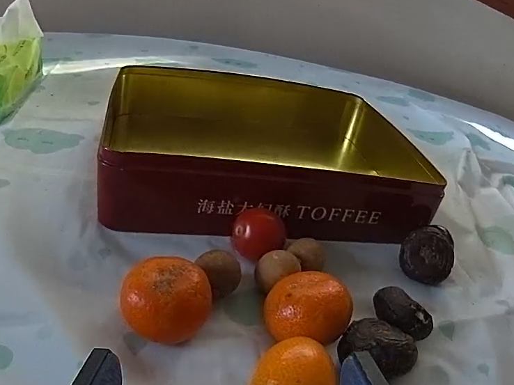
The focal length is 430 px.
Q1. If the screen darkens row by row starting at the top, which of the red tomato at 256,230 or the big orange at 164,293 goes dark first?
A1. the red tomato

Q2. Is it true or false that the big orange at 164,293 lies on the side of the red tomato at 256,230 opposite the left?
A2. false

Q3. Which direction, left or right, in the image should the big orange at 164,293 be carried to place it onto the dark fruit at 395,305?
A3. right

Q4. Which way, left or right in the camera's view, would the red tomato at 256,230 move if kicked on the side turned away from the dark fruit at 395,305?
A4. right

